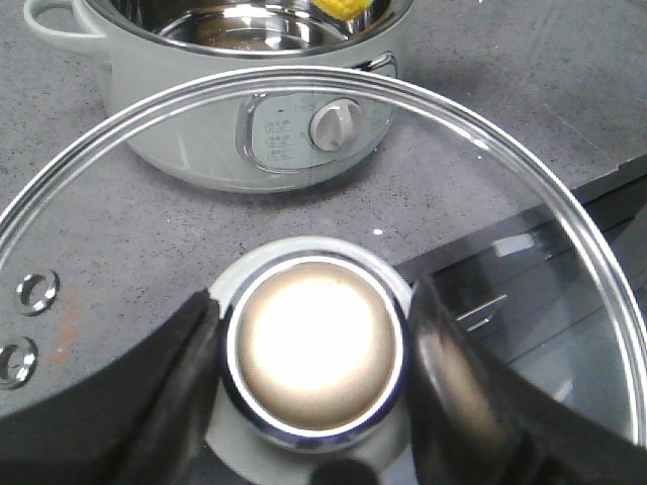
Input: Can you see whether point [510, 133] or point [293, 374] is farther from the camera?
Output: Point [510, 133]
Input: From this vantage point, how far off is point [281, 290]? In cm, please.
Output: 11.5 cm
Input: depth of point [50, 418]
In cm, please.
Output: 6.7 cm
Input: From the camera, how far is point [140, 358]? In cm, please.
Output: 8.6 cm
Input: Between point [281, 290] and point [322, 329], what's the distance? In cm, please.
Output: 1.3 cm
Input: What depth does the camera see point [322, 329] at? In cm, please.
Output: 11.1 cm
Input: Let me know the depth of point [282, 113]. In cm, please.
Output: 30.9 cm
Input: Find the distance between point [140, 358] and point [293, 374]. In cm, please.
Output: 3.4 cm
